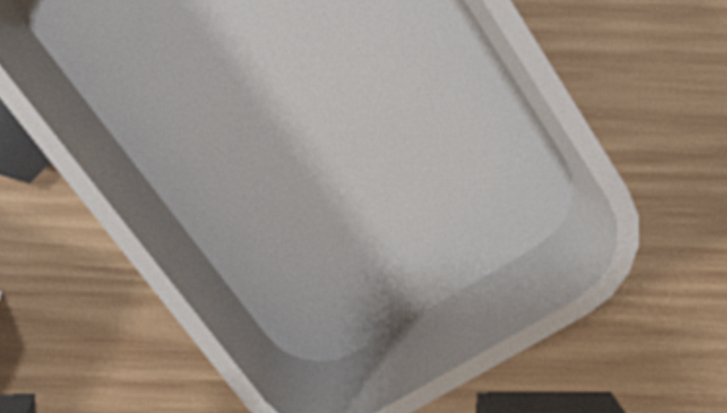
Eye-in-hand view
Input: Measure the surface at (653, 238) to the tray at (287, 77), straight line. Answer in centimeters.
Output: 8.5 centimetres
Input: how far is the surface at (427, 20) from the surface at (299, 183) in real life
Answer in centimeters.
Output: 4.2 centimetres
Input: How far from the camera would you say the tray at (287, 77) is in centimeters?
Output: 16.4 centimetres
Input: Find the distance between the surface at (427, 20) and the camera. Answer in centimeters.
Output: 16.2 centimetres
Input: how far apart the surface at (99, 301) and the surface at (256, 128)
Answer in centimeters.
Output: 5.4 centimetres
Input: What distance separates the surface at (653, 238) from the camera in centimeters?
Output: 18.6 centimetres
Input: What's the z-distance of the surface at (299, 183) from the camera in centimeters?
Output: 17.2 centimetres
